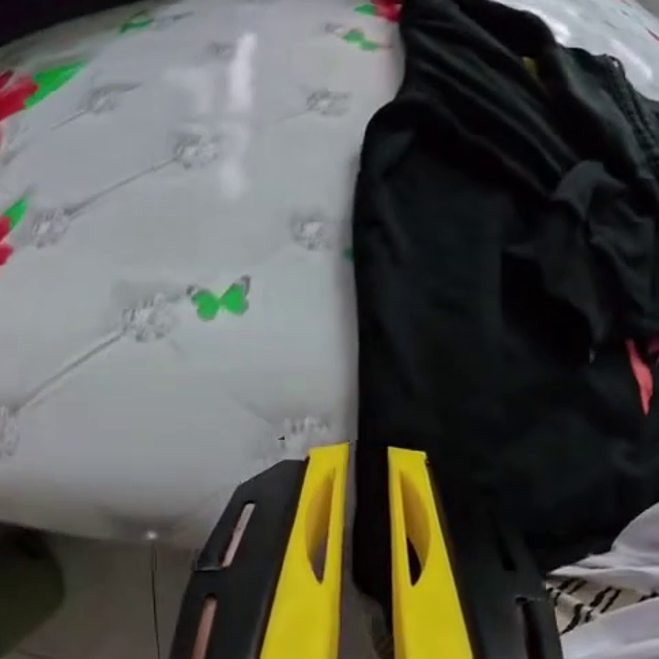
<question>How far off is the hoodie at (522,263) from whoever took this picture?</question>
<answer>250 mm</answer>
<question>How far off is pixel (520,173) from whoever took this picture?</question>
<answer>275 mm</answer>
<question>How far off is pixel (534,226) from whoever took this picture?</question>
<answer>271 mm</answer>
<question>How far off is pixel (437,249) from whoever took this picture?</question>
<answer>242 mm</answer>
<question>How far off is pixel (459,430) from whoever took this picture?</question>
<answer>197 mm</answer>
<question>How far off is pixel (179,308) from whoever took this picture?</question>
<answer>220 mm</answer>
